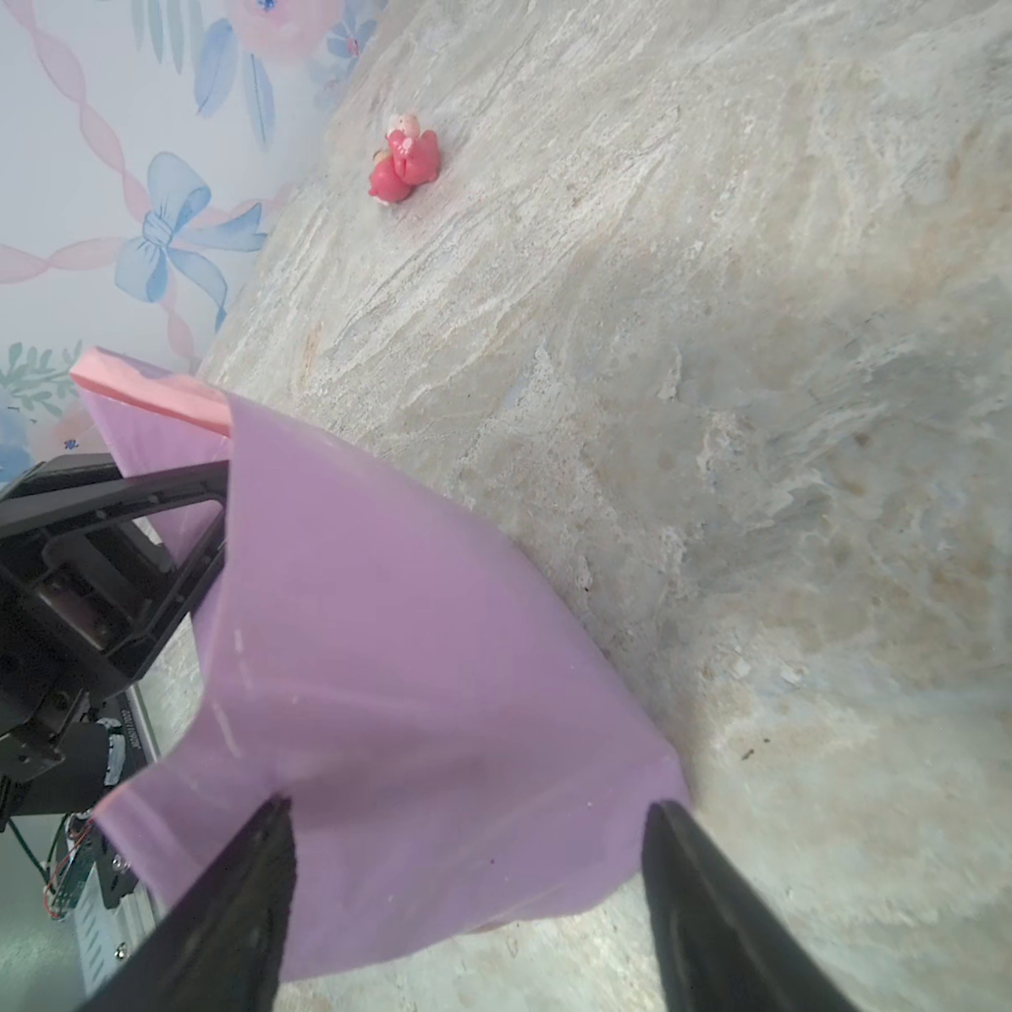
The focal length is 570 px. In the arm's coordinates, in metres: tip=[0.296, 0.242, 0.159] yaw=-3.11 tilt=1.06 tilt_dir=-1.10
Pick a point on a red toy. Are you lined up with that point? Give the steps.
Red toy: at (407, 167)
Spot straight below the gripper: (710, 810)
Error right in the picture ≈ -0.136 m
Error up in the picture ≈ 0.396 m
Picture right, in the arm's axes = (cos(yaw), sin(yaw)) = (cos(-3.11), sin(-3.11)) = (-1.000, -0.032)
Picture up, in the arm's axes = (-sin(yaw), cos(yaw)) = (0.032, -1.000)
Move = error right × picture right + error up × picture up = -0.136 × (-1.000, -0.032) + 0.396 × (0.032, -1.000) = (0.149, -0.392) m
Goal = tip + move = (0.296, 0.242) + (0.149, -0.392) = (0.445, -0.150) m
Distance to move = √(0.149² + (-0.392)²) = 0.419 m
Lined up (within 0.02 m)? 0.419 ≥ 0.02, so no
